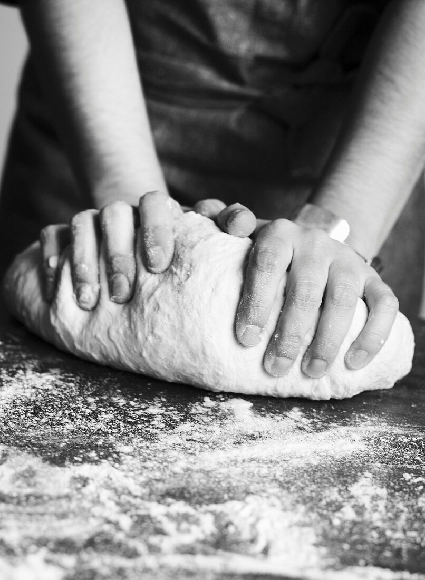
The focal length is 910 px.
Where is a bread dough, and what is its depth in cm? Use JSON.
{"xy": [191, 322], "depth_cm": 52.3}
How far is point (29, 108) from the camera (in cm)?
77.7
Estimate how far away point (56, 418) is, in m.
0.48
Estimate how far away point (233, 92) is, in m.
0.71
